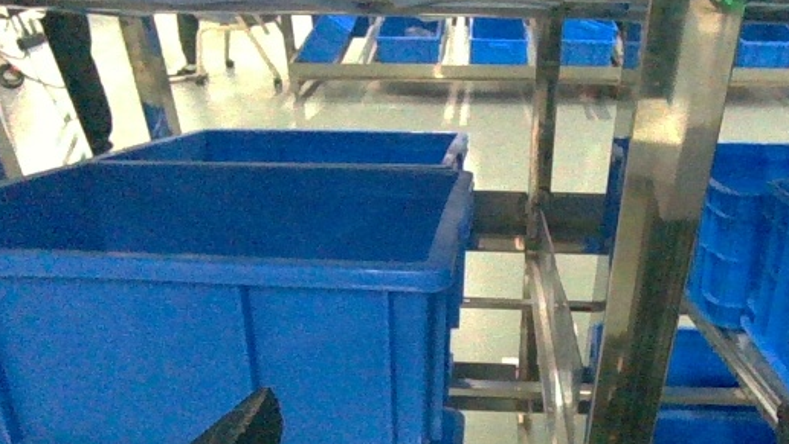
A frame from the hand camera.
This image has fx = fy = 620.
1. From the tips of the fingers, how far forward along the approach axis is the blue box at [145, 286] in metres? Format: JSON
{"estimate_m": 0.274}
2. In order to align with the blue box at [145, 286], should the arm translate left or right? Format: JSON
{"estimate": "left"}
